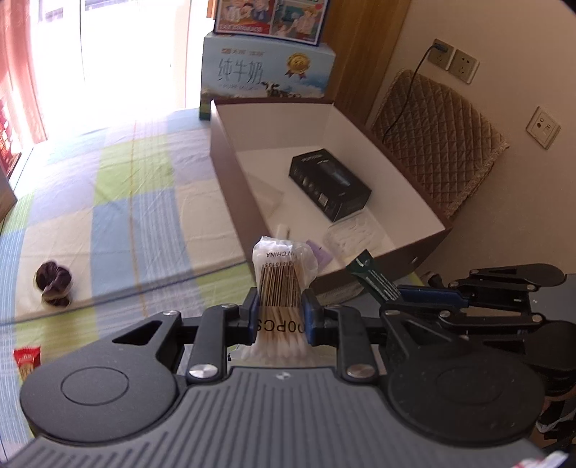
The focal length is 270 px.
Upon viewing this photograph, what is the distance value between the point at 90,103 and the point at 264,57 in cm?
134.6

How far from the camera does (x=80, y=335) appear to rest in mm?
237

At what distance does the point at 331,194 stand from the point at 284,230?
10.0 cm

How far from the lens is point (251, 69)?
473 mm

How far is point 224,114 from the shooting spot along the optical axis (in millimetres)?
418

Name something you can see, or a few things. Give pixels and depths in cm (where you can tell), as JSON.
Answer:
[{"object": "red snack packet", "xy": [26, 361]}, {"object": "open brown box", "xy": [230, 158], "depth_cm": 32.7}, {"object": "checked cloth", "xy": [118, 212], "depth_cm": 35.9}, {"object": "black carton", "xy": [329, 184], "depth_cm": 41.7}, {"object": "tube", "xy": [374, 277]}, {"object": "clear packet", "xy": [351, 237]}]

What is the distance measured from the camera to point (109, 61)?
1.043m

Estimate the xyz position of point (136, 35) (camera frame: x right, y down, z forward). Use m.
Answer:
(-0.800, -1.067, 1.020)

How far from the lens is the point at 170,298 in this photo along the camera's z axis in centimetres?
30.1

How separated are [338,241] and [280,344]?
10.39 inches

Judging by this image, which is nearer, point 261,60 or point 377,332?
point 377,332

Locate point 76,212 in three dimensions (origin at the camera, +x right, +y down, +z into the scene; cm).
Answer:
(-33.3, -2.6, 34.0)

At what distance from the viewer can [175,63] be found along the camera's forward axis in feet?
4.132

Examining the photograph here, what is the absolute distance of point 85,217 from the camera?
0.340 metres

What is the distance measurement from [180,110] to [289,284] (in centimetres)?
60.1

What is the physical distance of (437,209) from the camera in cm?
32.3

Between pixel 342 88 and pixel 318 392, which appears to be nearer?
pixel 318 392

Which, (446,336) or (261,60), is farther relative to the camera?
(261,60)
